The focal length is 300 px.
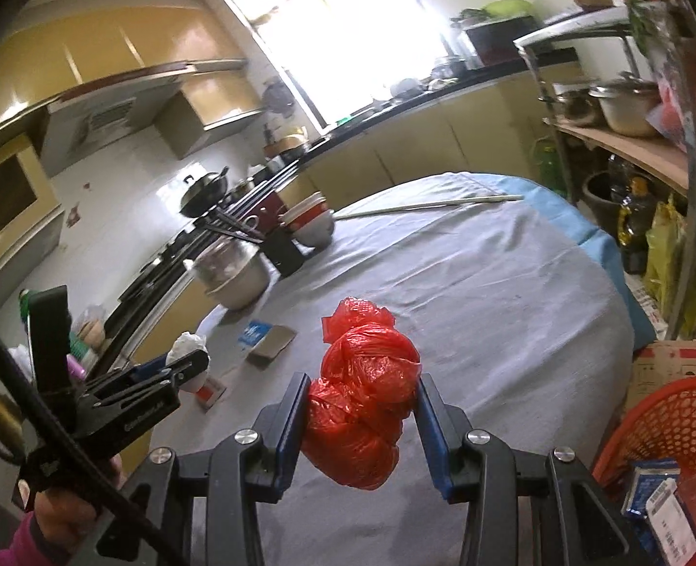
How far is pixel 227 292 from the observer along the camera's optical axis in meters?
0.630

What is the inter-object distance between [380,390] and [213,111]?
1.927 metres

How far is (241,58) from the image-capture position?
1.650m

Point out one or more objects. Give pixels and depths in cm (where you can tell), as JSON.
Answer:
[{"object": "knotted red plastic bag", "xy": [363, 396], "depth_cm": 10.4}, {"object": "red mesh basket", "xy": [682, 425]}]

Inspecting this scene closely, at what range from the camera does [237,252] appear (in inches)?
25.13

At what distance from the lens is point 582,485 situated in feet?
0.145

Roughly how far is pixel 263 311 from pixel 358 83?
76.52 inches

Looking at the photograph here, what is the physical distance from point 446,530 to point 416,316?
9.25 inches

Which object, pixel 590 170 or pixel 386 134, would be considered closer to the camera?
pixel 590 170

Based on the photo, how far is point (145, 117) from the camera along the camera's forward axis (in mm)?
1217

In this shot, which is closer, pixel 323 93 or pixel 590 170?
pixel 590 170

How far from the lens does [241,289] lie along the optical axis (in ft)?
2.093

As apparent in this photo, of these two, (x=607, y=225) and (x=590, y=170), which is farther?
(x=590, y=170)

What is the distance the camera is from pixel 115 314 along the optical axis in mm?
1007

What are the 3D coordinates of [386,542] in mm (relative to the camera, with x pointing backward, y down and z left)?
(-155, 189, -27)

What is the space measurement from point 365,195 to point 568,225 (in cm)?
143.6

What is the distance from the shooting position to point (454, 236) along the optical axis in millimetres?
430

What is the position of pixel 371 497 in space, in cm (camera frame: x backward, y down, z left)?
(-19.3, 17.1, -1.8)
